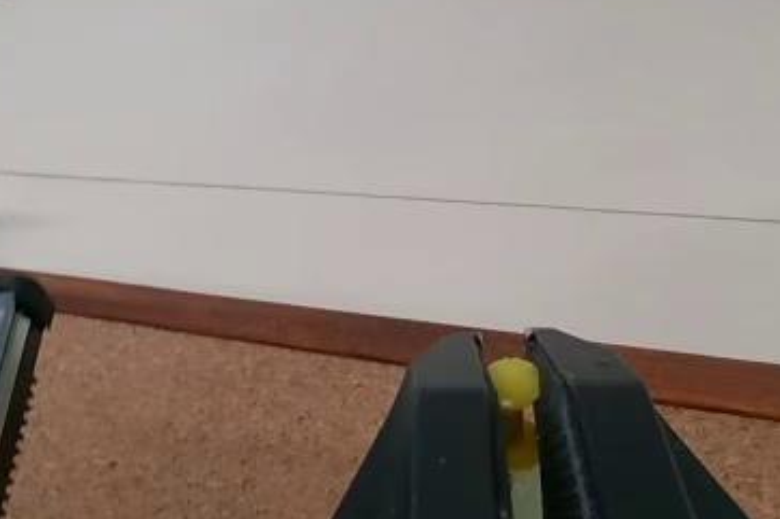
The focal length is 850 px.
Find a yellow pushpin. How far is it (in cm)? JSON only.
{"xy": [518, 380], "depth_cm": 8.9}
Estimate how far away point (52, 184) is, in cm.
41.8
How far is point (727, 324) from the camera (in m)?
0.252
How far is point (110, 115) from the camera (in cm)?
47.3
